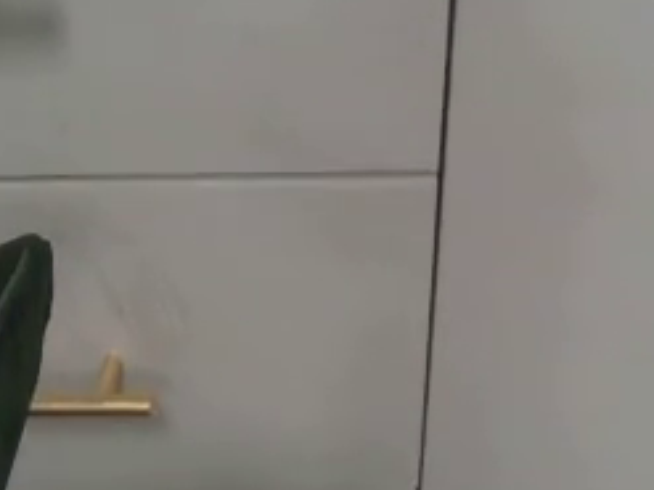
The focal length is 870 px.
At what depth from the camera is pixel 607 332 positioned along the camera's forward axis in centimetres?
41.6

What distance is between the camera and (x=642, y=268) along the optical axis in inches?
15.20

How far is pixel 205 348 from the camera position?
16.60 inches

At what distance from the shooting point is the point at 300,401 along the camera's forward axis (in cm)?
45.3

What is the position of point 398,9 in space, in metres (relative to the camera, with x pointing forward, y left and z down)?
(0.298, -0.024, -0.080)

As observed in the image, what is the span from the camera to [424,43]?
30.7cm

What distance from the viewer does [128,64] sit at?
1.026 ft

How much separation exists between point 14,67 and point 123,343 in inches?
6.13

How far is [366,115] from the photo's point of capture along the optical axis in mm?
329

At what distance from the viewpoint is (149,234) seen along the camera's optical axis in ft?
1.212

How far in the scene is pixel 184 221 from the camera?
36.5 cm

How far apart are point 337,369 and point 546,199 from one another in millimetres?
140

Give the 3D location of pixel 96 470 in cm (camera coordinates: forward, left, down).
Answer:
(50.2, 13.7, 13.4)

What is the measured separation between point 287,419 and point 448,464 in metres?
0.103

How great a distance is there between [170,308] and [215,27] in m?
0.148

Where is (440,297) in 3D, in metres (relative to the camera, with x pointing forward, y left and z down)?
(0.398, -0.052, 0.025)

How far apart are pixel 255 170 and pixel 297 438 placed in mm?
190

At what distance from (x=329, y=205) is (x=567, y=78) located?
10.6 cm
